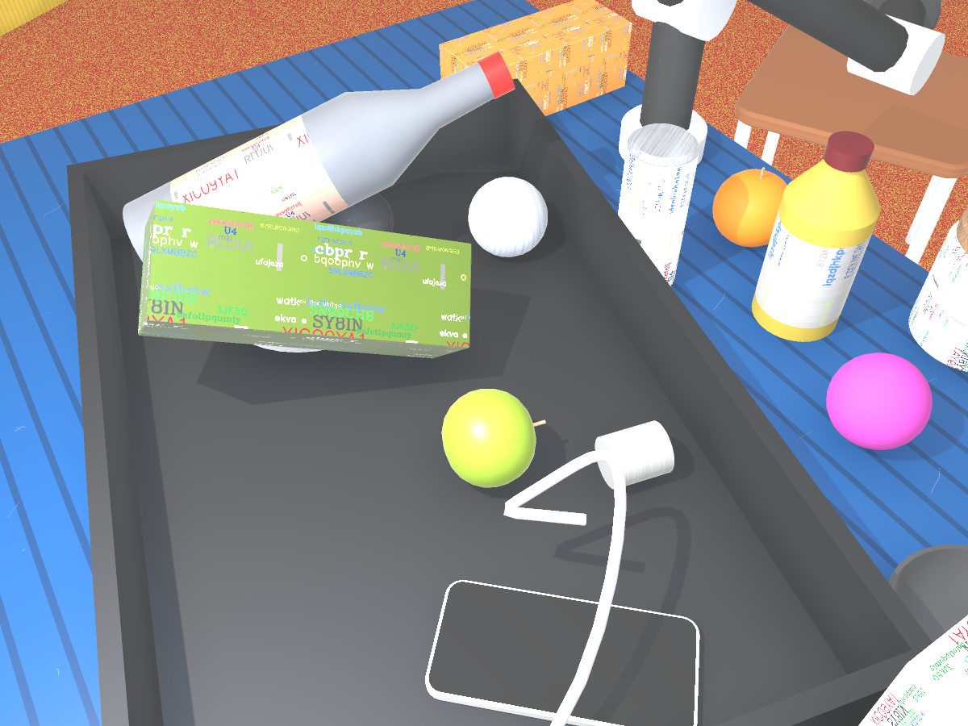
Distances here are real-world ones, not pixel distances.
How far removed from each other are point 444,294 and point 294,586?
8.59 inches

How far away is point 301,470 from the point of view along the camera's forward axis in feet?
2.029

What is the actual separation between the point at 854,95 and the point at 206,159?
4.672 ft

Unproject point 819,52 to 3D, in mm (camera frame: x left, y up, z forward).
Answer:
(-700, 647, 1871)

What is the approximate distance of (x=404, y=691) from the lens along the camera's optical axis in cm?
51.2

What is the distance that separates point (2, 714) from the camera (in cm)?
50.9

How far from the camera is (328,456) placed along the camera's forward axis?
62.7 centimetres

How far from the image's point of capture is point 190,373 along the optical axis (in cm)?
68.1

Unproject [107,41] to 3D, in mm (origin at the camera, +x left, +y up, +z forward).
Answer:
(1208, 1032, 2877)

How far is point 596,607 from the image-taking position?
0.538 metres

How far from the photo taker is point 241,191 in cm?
64.5

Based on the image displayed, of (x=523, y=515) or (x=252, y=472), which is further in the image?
(x=252, y=472)

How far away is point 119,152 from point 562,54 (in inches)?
17.64

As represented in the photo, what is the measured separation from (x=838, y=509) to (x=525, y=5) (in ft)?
2.466

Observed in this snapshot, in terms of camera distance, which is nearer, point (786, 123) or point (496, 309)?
point (496, 309)

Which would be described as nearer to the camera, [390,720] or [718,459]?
[390,720]

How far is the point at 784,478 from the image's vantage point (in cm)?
52.9

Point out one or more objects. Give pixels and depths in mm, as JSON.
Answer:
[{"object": "phone", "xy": [544, 652], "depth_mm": 519}, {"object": "box", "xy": [552, 52], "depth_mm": 875}]
